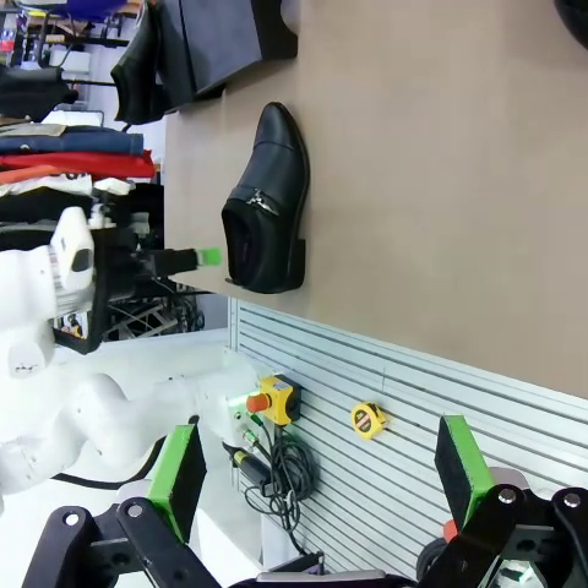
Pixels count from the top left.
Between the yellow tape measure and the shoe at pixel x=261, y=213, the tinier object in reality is the yellow tape measure.
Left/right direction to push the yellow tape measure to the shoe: left.
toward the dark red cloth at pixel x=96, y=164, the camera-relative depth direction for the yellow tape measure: farther
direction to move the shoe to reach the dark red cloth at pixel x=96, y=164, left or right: left
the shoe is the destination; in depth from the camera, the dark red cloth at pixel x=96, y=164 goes closer
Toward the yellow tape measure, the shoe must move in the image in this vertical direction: down.
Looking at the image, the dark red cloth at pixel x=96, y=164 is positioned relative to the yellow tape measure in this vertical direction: up.
